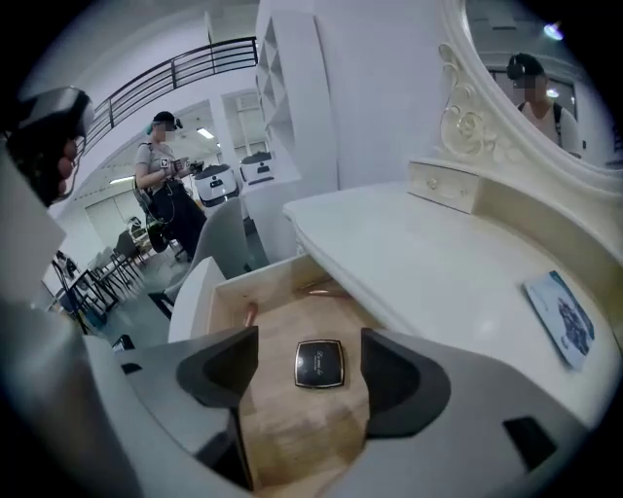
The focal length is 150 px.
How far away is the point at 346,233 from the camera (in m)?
0.198

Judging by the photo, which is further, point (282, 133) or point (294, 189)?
point (282, 133)

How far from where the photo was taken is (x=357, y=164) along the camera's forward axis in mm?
678

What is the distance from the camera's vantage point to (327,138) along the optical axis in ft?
2.411

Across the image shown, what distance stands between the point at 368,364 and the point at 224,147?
10.831 ft

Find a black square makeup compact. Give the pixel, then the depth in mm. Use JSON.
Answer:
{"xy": [320, 364], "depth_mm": 173}

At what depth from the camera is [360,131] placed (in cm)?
55.7

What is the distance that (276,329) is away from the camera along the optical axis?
0.245 meters

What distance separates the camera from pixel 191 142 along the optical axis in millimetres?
2502

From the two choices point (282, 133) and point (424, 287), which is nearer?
point (424, 287)

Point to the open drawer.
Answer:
[292,418]

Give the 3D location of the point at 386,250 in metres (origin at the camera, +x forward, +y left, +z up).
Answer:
(0.155, -0.088, 0.006)

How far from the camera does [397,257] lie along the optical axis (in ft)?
0.470

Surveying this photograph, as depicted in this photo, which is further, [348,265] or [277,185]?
[277,185]

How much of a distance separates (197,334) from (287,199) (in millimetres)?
845

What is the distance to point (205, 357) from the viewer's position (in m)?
0.043

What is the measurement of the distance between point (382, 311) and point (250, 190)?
0.905 metres

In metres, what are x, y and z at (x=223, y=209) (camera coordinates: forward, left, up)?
(0.402, 0.262, 0.141)

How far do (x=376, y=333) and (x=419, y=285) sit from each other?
7.0cm
